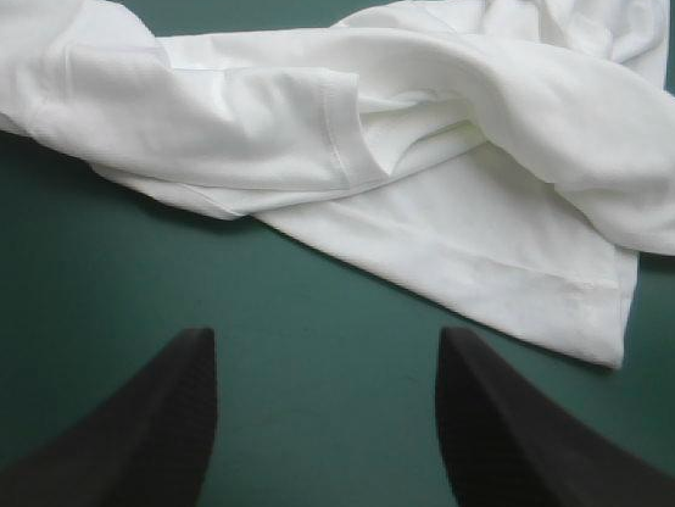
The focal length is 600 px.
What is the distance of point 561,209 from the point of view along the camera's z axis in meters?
0.374

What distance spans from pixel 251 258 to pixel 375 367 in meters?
0.091

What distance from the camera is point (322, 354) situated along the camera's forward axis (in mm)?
326

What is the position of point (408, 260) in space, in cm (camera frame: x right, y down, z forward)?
(4.1, 0.4, 34.9)

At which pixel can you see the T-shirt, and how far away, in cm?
(428, 168), 37.6 cm

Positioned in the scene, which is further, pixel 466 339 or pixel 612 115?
pixel 612 115

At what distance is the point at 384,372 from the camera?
0.326m

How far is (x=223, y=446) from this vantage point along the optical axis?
0.988 ft

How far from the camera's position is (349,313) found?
337mm

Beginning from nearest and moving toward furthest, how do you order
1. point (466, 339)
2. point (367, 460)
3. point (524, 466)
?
point (524, 466)
point (466, 339)
point (367, 460)

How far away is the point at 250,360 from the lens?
1.048ft

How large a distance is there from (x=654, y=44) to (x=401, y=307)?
0.291m

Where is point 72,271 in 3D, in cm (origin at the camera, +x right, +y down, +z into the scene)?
(-14.3, 0.9, 32.5)

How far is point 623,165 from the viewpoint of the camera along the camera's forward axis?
0.331 m

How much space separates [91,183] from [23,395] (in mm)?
120

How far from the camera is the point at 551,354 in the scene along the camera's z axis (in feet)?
1.127

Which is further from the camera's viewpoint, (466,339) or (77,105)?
(77,105)
